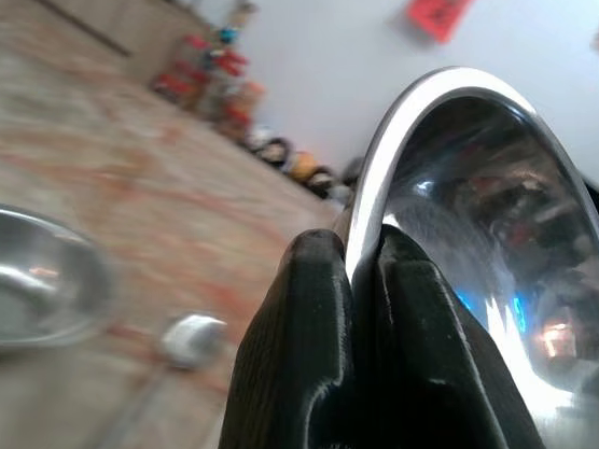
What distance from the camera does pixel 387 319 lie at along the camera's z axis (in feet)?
0.23

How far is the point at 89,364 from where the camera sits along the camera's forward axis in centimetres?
28.3

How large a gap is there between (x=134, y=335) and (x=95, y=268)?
59 mm

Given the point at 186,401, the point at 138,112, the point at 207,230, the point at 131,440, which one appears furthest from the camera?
the point at 138,112

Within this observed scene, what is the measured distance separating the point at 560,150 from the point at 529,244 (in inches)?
1.68

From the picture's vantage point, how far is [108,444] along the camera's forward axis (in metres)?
0.25

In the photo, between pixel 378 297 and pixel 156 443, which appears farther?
pixel 156 443

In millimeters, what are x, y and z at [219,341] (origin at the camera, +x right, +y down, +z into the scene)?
(-63, 93, 352)

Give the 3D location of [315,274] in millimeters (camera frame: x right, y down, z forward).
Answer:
(3, 8, 69)

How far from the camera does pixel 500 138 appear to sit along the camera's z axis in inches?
6.16

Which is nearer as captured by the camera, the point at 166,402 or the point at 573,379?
the point at 573,379

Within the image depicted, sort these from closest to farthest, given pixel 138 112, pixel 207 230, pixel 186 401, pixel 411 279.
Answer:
1. pixel 411 279
2. pixel 186 401
3. pixel 207 230
4. pixel 138 112

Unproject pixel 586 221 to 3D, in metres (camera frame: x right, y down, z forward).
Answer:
(0.122, -0.001, 0.180)

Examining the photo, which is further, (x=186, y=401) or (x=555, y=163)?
(x=186, y=401)

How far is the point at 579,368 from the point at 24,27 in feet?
3.39

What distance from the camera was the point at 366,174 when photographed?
0.09m

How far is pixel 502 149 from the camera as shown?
161mm

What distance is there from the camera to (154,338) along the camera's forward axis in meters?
0.33

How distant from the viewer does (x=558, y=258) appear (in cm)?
18.6

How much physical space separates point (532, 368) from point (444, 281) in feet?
0.48

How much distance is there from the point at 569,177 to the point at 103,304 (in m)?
0.27

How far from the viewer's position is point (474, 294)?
0.591ft

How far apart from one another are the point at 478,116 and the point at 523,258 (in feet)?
0.25
